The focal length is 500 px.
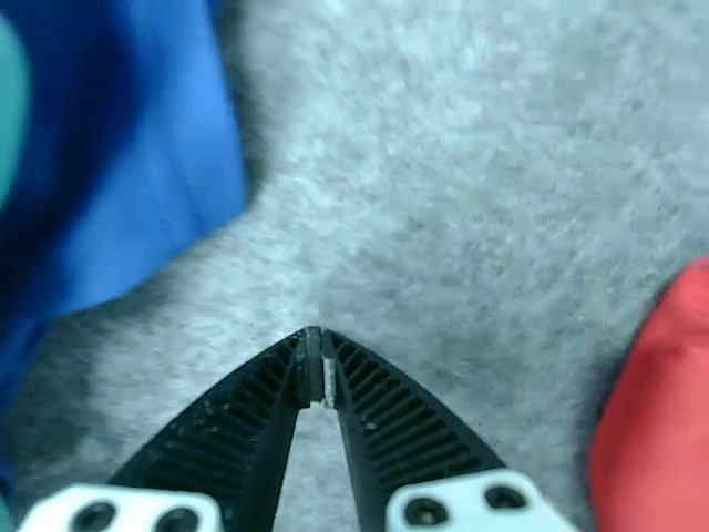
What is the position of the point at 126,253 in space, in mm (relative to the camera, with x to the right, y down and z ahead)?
(-57, -2, 136)

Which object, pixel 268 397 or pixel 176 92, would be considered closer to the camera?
pixel 268 397

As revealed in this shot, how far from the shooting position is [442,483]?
3.03 inches

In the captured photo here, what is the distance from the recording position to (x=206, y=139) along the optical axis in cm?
12.9

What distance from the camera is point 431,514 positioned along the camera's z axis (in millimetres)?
75

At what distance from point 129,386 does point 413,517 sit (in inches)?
4.51

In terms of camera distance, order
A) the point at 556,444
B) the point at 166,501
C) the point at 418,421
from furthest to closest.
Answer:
the point at 556,444 > the point at 418,421 > the point at 166,501

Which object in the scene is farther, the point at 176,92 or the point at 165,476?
the point at 176,92

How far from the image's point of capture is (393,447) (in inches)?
3.52

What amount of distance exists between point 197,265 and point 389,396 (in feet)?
0.244

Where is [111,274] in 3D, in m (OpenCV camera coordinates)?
(-0.062, 0.004, 0.136)

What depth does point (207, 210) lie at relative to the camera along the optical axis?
0.137 m

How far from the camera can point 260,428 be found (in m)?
0.093

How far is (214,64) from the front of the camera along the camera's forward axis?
4.83 inches

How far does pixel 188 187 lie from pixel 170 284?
0.032 m

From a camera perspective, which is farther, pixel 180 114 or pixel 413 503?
pixel 180 114

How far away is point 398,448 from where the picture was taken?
8.9 centimetres

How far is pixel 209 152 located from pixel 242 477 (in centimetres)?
8.1

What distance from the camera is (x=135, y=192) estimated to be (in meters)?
0.133

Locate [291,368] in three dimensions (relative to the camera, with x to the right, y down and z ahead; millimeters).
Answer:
(-11, 25, 114)

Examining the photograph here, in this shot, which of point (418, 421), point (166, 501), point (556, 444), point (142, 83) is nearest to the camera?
point (166, 501)

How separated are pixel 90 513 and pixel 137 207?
81 mm

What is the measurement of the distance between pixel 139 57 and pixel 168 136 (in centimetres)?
2.0
